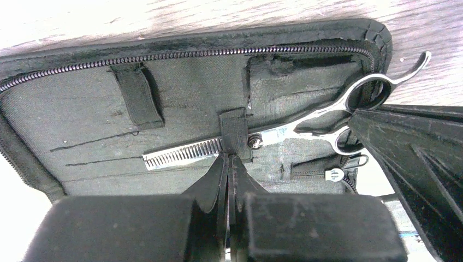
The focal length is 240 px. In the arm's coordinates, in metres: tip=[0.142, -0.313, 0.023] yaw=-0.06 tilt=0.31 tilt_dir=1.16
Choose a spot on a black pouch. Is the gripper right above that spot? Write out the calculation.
Black pouch: at (105, 103)
Going straight down, the gripper lands at: (225, 156)
Error right in the picture ≈ -0.064 m
Error up in the picture ≈ 0.042 m
Picture right, in the arm's axes = (cos(yaw), sin(yaw)) = (cos(-0.06), sin(-0.06)) = (0.998, -0.060)
Picture up, in the arm's axes = (-sin(yaw), cos(yaw)) = (0.060, 0.998)
Move = error right × picture right + error up × picture up = -0.064 × (0.998, -0.060) + 0.042 × (0.060, 0.998) = (-0.061, 0.046) m
New position = tip + move = (0.142, -0.313) + (-0.061, 0.046) = (0.081, -0.267) m
Length of the move = √((-0.061)² + 0.046²) = 0.076 m
Lined up (within 0.02 m)? 0.076 ≥ 0.02, so no
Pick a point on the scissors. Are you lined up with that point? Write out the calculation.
Scissors: at (179, 155)
Going straight down, the gripper lands at: (225, 156)
Error right in the picture ≈ -0.029 m
Error up in the picture ≈ 0.003 m
Picture right, in the arm's axes = (cos(yaw), sin(yaw)) = (cos(-0.06), sin(-0.06)) = (0.998, -0.060)
Picture up, in the arm's axes = (-sin(yaw), cos(yaw)) = (0.060, 0.998)
Move = error right × picture right + error up × picture up = -0.029 × (0.998, -0.060) + 0.003 × (0.060, 0.998) = (-0.029, 0.005) m
New position = tip + move = (0.142, -0.313) + (-0.029, 0.005) = (0.113, -0.308) m
Length of the move = √((-0.029)² + 0.005²) = 0.029 m
Lined up (within 0.02 m)? 0.029 ≥ 0.02, so no
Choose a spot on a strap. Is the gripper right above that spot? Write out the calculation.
Strap: at (134, 82)
Going straight down, the gripper lands at: (225, 156)
Error right in the picture ≈ -0.045 m
Error up in the picture ≈ 0.053 m
Picture right, in the arm's axes = (cos(yaw), sin(yaw)) = (cos(-0.06), sin(-0.06)) = (0.998, -0.060)
Picture up, in the arm's axes = (-sin(yaw), cos(yaw)) = (0.060, 0.998)
Move = error right × picture right + error up × picture up = -0.045 × (0.998, -0.060) + 0.053 × (0.060, 0.998) = (-0.042, 0.056) m
New position = tip + move = (0.142, -0.313) + (-0.042, 0.056) = (0.100, -0.257) m
Length of the move = √((-0.042)² + 0.056²) = 0.070 m
Lined up (within 0.02 m)? 0.070 ≥ 0.02, so no
